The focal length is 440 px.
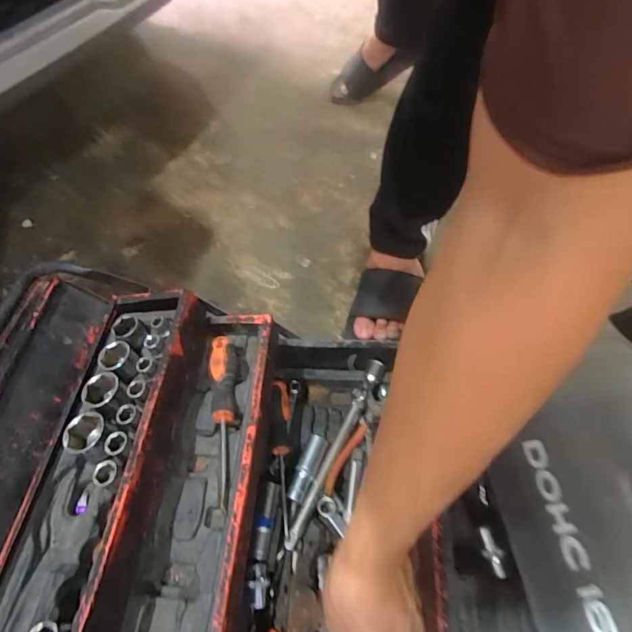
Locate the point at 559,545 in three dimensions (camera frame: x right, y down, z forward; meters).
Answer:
(0.162, 0.153, 0.290)

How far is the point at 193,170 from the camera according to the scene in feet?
3.254

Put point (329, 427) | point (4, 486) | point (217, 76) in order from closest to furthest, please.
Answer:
point (4, 486), point (329, 427), point (217, 76)

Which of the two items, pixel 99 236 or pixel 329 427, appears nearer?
pixel 329 427

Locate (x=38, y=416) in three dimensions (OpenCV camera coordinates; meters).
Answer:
(-0.287, 0.104, 0.453)

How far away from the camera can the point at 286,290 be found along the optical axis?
763 mm

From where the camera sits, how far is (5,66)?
0.709m

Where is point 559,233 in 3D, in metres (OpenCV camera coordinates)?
(0.095, -0.032, 0.175)

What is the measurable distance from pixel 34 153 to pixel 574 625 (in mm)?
1208

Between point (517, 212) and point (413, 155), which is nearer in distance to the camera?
point (517, 212)

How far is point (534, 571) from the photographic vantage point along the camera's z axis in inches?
11.48

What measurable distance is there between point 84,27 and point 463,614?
3.306 feet

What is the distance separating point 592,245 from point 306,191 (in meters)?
0.792

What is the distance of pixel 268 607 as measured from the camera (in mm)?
451

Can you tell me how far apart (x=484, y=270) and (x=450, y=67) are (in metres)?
0.479

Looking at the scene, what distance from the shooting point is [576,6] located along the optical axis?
0.417ft

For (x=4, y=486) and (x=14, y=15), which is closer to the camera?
(x=4, y=486)

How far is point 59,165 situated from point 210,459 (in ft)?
2.952

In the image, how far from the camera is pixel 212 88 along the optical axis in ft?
3.819

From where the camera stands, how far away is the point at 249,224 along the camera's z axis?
86.8cm

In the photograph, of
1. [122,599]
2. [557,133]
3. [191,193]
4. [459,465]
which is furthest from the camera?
[191,193]

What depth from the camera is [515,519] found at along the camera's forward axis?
0.311 m

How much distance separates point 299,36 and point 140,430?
1.422 metres
